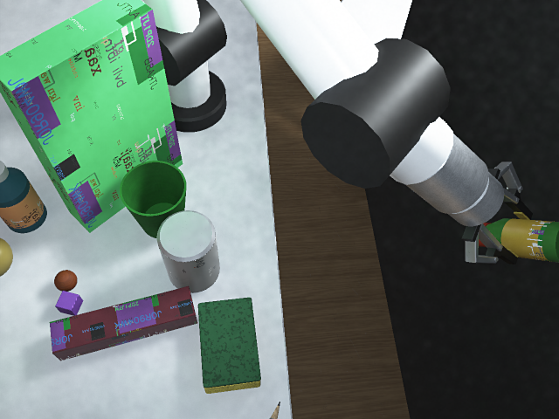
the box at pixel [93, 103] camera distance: 25.2 inches
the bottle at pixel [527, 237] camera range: 23.6 inches
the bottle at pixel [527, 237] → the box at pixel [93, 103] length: 20.5 inches
